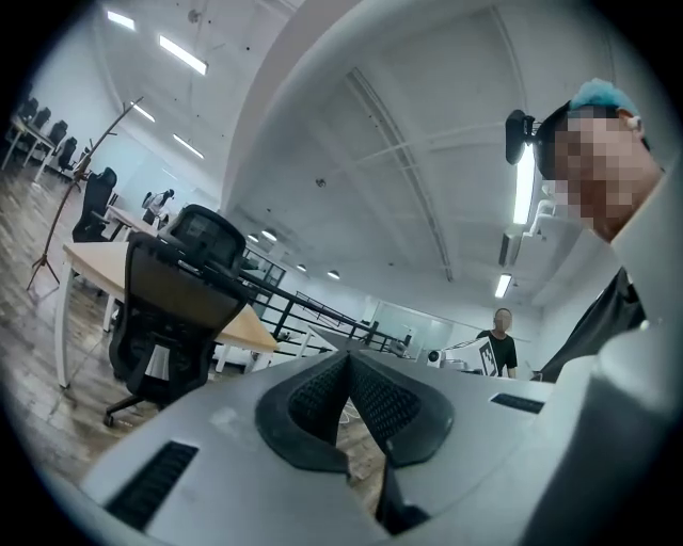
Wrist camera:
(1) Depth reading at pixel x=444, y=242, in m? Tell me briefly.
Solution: 3.27 meters, roughly.
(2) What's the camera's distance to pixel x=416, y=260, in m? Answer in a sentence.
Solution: The camera is 4.66 meters from pixel x=416, y=260.
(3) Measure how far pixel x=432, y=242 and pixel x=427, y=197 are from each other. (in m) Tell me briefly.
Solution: Looks like 1.47 meters.
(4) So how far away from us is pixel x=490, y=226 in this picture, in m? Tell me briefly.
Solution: Close to 2.21 meters.
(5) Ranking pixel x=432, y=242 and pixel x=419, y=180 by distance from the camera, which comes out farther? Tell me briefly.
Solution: Probably pixel x=432, y=242.
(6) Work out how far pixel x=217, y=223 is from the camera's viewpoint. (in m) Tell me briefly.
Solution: 0.49 meters from the camera.
